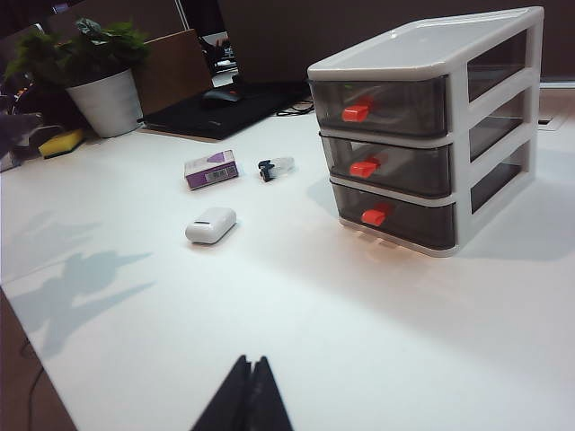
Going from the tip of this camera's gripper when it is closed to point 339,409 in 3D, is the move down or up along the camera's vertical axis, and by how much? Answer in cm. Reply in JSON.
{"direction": "down", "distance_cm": 7.9}

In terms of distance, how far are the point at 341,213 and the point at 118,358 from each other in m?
0.239

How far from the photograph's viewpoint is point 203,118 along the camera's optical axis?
33.79 inches

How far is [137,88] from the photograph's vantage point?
1064 mm

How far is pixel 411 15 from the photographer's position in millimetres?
688

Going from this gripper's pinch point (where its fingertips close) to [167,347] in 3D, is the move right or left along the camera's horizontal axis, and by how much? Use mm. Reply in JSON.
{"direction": "left", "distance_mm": 90}

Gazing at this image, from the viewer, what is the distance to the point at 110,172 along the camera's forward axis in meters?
0.759

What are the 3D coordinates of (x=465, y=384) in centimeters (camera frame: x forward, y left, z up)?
(23.9, -10.1, -9.9)

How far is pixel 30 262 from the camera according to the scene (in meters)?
0.516

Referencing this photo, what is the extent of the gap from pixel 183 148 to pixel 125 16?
0.756 m

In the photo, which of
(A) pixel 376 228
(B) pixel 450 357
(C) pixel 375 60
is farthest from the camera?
(A) pixel 376 228

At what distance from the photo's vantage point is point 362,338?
0.287 m

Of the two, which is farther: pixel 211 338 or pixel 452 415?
pixel 211 338

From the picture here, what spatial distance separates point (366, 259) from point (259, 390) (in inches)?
11.18

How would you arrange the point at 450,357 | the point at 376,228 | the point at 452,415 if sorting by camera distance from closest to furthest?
1. the point at 452,415
2. the point at 450,357
3. the point at 376,228

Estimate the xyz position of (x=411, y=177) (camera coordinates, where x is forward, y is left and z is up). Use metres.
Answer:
(0.320, -0.093, 0.029)

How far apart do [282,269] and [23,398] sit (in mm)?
227

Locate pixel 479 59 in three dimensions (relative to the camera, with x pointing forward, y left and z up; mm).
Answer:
(309, -140, 116)

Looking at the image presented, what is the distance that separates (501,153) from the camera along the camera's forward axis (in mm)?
345

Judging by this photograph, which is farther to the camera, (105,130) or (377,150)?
(105,130)

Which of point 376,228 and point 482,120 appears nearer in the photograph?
point 482,120

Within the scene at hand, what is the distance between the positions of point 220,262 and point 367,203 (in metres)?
0.159

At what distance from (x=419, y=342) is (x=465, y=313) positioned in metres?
0.041

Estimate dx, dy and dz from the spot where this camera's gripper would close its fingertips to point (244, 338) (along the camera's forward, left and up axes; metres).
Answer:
(0.218, 0.028, -0.058)

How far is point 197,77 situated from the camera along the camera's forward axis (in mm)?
1160

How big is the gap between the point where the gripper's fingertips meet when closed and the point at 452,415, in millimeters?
177

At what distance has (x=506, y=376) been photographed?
0.780 ft
